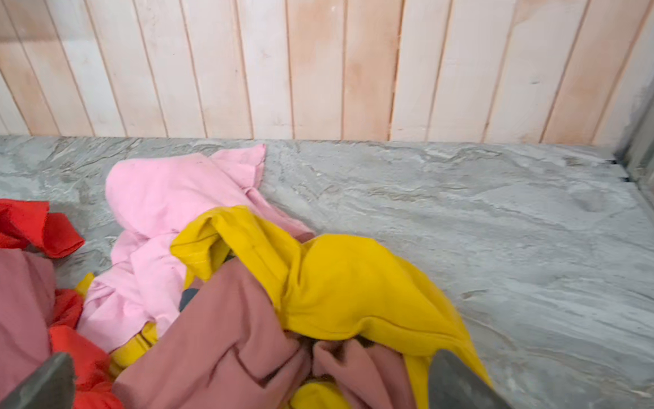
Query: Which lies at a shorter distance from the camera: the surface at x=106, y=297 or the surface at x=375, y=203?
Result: The surface at x=106, y=297
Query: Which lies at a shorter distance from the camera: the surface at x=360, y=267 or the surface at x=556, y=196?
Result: The surface at x=360, y=267
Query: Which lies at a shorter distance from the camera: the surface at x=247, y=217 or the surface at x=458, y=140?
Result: The surface at x=247, y=217
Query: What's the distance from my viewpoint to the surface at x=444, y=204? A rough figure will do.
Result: 0.46m
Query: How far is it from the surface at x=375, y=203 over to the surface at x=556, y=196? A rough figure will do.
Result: 0.19m
